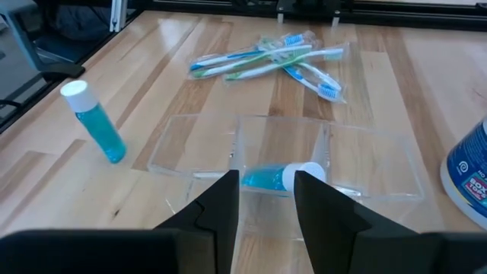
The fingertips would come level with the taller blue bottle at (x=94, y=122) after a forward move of 5.0 inches.
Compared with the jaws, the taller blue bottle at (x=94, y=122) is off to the left.
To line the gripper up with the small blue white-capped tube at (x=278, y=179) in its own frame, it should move 0.4 inches to the right and 0.9 inches down.
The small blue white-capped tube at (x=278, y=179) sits 1.8 inches from the gripper's fingertips.
